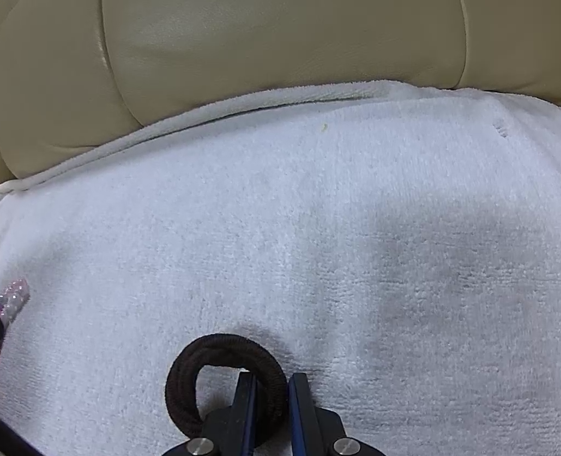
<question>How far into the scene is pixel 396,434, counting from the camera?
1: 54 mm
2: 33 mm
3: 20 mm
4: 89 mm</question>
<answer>4</answer>
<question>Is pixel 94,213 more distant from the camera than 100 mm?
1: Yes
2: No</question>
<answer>1</answer>
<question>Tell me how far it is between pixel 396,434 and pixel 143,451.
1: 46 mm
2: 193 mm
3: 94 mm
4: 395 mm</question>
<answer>3</answer>
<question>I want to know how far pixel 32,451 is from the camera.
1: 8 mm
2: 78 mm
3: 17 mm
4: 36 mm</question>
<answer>4</answer>
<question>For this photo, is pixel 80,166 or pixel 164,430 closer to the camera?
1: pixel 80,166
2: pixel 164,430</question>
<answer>2</answer>
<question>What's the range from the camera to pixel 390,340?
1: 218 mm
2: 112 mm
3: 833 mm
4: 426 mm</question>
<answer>2</answer>
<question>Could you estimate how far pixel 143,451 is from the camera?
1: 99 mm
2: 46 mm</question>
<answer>1</answer>
